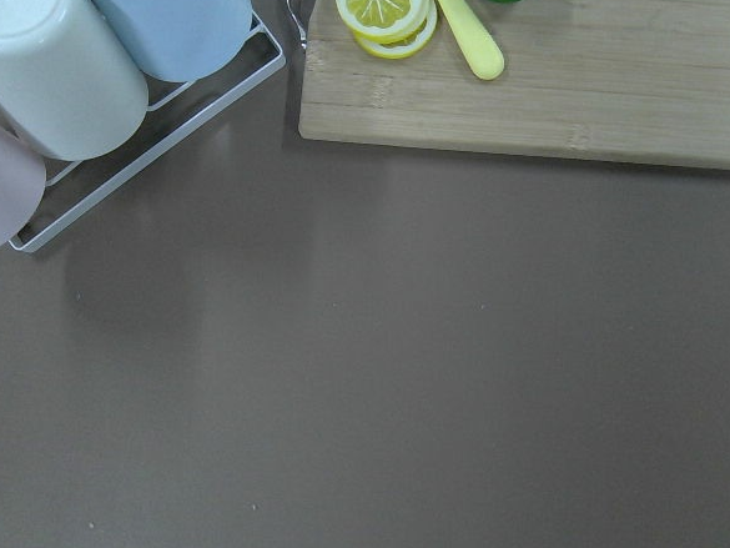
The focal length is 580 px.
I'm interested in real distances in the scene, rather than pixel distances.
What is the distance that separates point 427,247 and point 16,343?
0.958ft

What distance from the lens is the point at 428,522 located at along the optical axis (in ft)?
1.247

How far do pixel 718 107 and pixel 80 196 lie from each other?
0.437 meters

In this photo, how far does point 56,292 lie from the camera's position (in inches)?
15.86

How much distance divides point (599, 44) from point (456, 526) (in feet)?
1.094

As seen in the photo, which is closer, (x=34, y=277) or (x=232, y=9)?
(x=232, y=9)

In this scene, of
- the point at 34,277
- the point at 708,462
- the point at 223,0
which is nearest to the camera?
the point at 223,0

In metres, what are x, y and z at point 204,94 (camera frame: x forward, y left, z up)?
(0.409, 0.114, 0.127)

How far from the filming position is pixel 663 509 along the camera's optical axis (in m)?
0.376

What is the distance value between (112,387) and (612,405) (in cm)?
33.6

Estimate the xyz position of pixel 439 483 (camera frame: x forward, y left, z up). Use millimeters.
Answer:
(382, -49, -138)

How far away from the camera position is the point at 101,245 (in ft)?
1.328

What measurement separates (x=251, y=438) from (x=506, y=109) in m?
0.279

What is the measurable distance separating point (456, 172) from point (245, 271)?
161 millimetres

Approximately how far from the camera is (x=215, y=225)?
40.3 centimetres

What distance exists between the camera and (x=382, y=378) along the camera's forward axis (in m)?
0.390

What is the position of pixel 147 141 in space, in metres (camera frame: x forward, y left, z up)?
(0.407, 0.153, 0.093)

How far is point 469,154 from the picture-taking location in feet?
1.316

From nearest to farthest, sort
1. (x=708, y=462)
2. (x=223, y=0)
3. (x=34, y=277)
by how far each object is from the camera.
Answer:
1. (x=223, y=0)
2. (x=708, y=462)
3. (x=34, y=277)

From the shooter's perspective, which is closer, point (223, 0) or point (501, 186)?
point (223, 0)

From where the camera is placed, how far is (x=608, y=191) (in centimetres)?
39.5

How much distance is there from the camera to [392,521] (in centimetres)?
38.1
